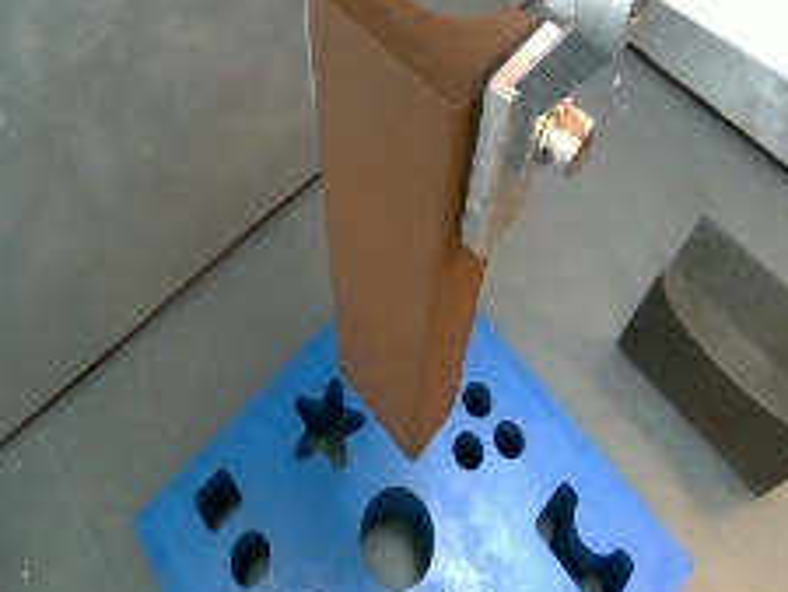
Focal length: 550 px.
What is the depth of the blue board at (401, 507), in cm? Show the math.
Real size ≈ 29.2 cm
Endpoints: (145, 507), (646, 507)
Apparent size = 646 − 145 = 501 px
Distance = focal length × real size / apparent size = 550 × 29.2 / 501 = 32.1 cm
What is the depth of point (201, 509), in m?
0.326
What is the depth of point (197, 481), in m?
0.322
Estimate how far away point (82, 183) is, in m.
0.388
